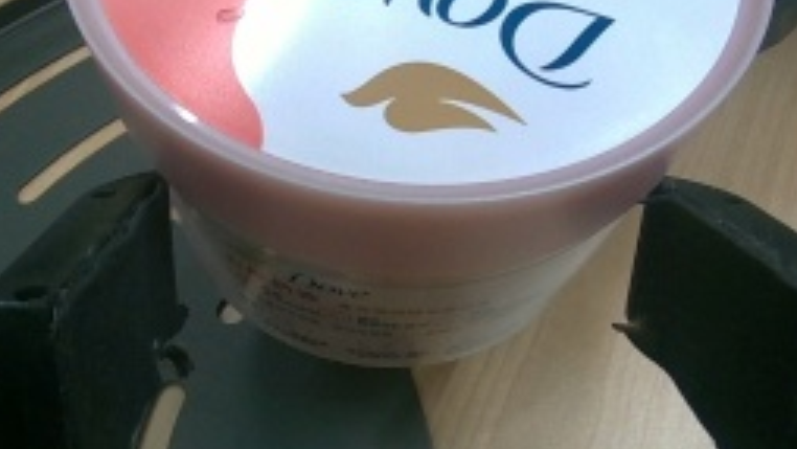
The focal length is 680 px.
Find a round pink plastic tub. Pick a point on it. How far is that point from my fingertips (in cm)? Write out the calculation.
Where the fingertips would meet: pixel (400, 240), depth ≈ 11.4 cm
Round pink plastic tub: pixel (415, 83), depth ≈ 7.0 cm
Ahead = object depth - fingertip depth = 7.0 - 11.4 = -4.4 cm
Right of the fingertips ≈ -0.2 cm
Down from the fingertips ≈ -1.9 cm
Total distance = √(ahead² + right² + down²) = √((-4.4)² + (-0.2)² + (-1.9)²) = 4.8 cm
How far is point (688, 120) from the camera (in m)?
0.069
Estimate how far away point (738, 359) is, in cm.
7.2
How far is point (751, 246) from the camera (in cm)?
7.1
